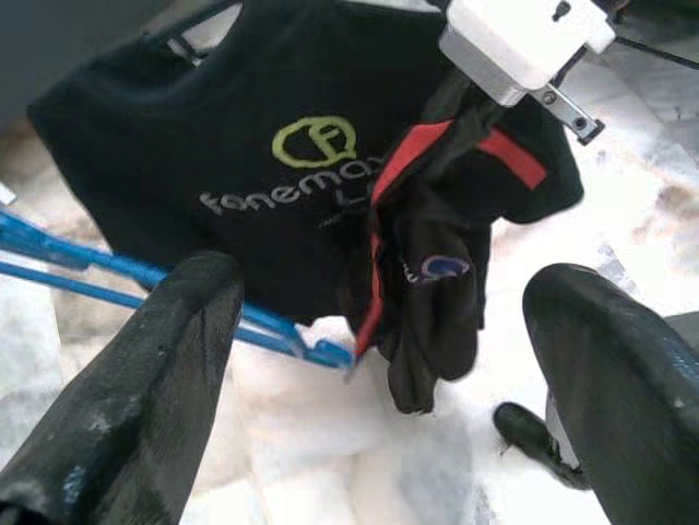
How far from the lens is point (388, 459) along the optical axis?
797 mm

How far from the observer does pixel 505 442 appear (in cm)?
78.5

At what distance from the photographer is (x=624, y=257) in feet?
3.095

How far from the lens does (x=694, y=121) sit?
1.080 m

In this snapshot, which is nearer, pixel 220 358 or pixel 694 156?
pixel 220 358

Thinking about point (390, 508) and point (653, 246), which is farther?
point (653, 246)

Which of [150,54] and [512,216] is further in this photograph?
[512,216]

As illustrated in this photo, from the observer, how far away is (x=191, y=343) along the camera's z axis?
7.0 centimetres

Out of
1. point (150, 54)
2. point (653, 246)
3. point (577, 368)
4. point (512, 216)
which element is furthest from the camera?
point (653, 246)

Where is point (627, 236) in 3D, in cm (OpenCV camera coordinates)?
(62.1, -6.6, 96.2)

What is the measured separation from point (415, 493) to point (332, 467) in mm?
155

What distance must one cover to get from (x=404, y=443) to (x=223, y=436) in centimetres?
34.8

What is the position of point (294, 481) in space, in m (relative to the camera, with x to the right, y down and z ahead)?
(-0.100, 0.394, 0.797)

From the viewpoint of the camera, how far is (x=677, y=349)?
6.4 cm

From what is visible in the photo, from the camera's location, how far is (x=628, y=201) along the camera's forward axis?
0.999 metres

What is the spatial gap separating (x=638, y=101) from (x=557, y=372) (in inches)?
52.28

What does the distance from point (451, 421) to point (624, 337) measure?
2.642 ft

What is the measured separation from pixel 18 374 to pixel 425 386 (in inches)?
34.72

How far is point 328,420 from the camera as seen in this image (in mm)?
837

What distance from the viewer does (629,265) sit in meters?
0.935

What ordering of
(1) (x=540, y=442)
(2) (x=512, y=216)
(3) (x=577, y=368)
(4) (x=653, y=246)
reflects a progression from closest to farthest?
(3) (x=577, y=368)
(2) (x=512, y=216)
(1) (x=540, y=442)
(4) (x=653, y=246)

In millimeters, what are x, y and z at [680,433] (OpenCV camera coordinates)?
(44, 22, 57)

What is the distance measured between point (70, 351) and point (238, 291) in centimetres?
104.0
